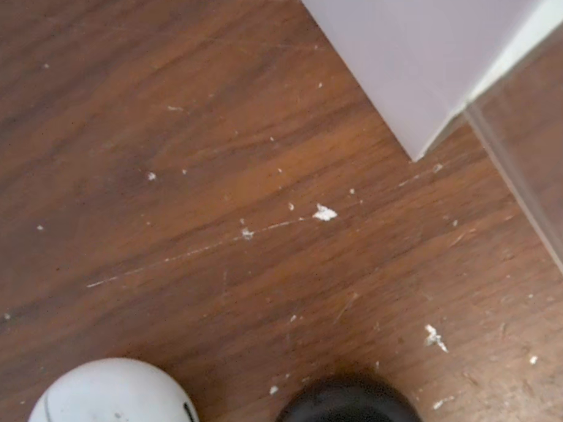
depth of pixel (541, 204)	0.114 meters
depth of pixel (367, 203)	0.123 meters
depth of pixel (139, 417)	0.114 meters
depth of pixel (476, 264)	0.117 meters
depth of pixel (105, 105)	0.137 meters
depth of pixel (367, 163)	0.123 meters
